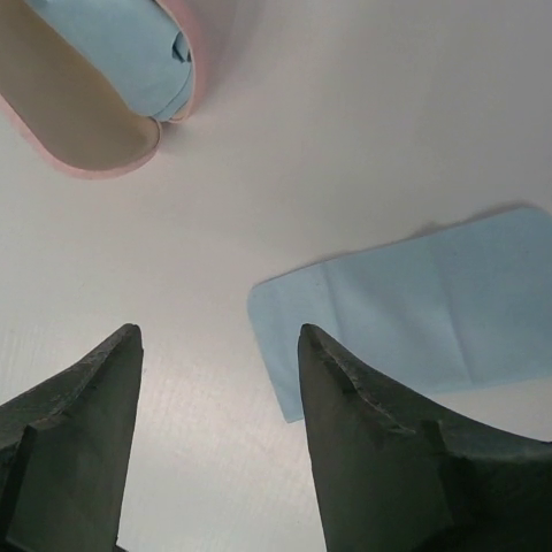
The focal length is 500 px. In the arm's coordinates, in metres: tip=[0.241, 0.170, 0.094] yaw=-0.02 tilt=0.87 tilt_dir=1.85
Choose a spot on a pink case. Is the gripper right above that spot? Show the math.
Pink case: pixel (67, 109)
Going straight down, the gripper lands at: (282, 300)
Gap right in the picture ≈ -0.094 m
Gap up in the picture ≈ 0.088 m
Picture right, in the arm's axes = (cos(yaw), sin(yaw)) = (cos(-0.02), sin(-0.02)) = (1.000, -0.020)
Picture up, in the arm's axes = (-sin(yaw), cos(yaw)) = (0.020, 1.000)
Move = gap right × picture right + gap up × picture up = -0.094 × (1.000, -0.020) + 0.088 × (0.020, 1.000) = (-0.092, 0.090) m
Target = tip + move = (0.241, 0.170) + (-0.092, 0.090) = (0.149, 0.260) m
Length of the move = √((-0.092)² + 0.090²) = 0.129 m
Lined up (within 0.02 m)? 0.129 ≥ 0.02, so no
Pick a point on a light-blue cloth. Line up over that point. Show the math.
Light-blue cloth: pixel (452, 305)
Going straight down, the gripper lands at: (282, 300)
Gap right in the picture ≈ 0.074 m
Gap up in the picture ≈ 0.000 m
Picture right, in the arm's axes = (cos(yaw), sin(yaw)) = (cos(-0.02), sin(-0.02)) = (1.000, -0.020)
Picture up, in the arm's axes = (-sin(yaw), cos(yaw)) = (0.020, 1.000)
Move = gap right × picture right + gap up × picture up = 0.074 × (1.000, -0.020) + 0.000 × (0.020, 1.000) = (0.074, -0.001) m
Target = tip + move = (0.241, 0.170) + (0.074, -0.001) = (0.315, 0.169) m
Length of the move = √(0.074² + (-0.001)²) = 0.074 m
Already lined up (within 0.02 m)? 0.074 ≥ 0.02, so no
